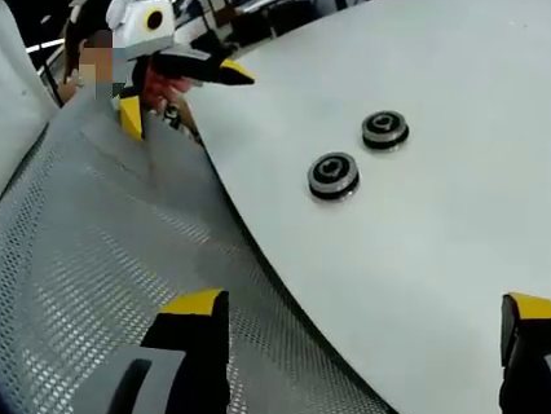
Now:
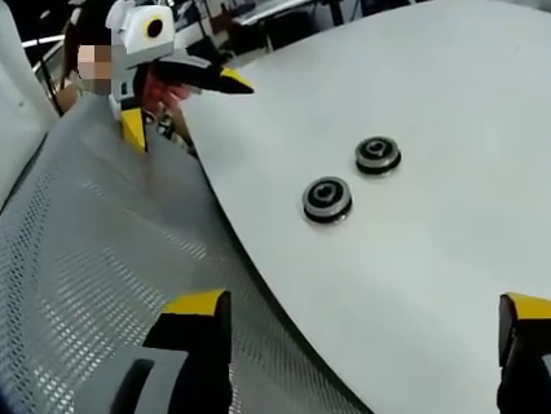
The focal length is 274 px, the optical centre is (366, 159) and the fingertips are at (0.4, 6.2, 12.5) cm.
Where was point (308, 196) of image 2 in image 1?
[313, 172]
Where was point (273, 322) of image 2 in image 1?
[279, 306]
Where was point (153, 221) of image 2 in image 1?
[153, 205]
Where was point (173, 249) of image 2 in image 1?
[175, 233]
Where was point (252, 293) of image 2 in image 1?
[258, 274]
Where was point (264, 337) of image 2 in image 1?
[270, 320]
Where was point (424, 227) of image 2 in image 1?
[434, 201]
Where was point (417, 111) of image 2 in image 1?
[423, 87]
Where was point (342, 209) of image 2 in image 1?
[349, 185]
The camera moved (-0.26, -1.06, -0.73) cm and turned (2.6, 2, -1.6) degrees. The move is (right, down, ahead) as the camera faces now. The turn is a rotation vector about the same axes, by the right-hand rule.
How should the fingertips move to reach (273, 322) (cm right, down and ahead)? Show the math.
In image 1: (279, 306)
Lens distortion: too large to triangulate
Depth ≈ 17.1 cm
Right of the camera ≈ -7.0 cm
Down from the camera ≈ 12.2 cm
From the fingertips = (right, down, depth) - fingertips = (-7.0, 12.2, 17.1) - (0.4, 6.2, 12.5) = (-7.4, 6.0, 4.6) cm
Between the fingers? no
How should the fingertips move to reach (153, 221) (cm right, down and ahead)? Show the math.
In image 1: (153, 205)
Lens distortion: too large to triangulate
Depth ≈ 17.7 cm
Right of the camera ≈ -18.2 cm
Down from the camera ≈ 5.3 cm
From the fingertips = (right, down, depth) - fingertips = (-18.2, 5.3, 17.7) - (0.4, 6.2, 12.5) = (-18.6, -0.9, 5.2) cm
Between the fingers? no
